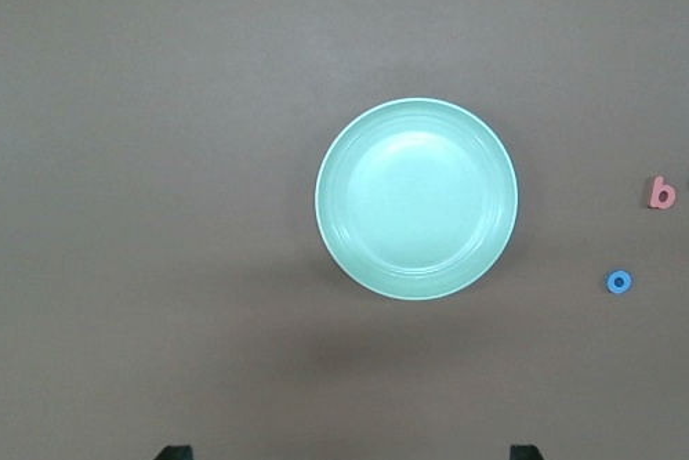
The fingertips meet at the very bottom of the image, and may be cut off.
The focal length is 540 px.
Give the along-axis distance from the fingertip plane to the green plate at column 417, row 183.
38.4 centimeters

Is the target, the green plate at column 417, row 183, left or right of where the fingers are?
right

